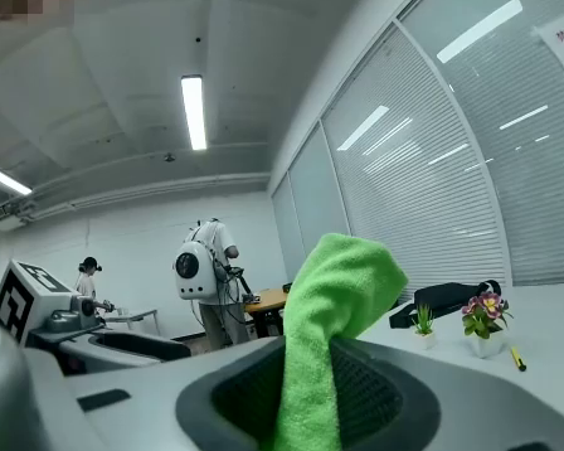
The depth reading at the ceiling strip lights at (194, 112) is 1939 mm.
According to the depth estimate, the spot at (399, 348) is 416 mm from the camera.
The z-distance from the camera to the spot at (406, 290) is 1024 mm.
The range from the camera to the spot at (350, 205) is 1512 mm.
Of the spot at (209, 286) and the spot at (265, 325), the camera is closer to the spot at (209, 286).
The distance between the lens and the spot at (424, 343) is 360 mm.
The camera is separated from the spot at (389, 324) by 561 mm.
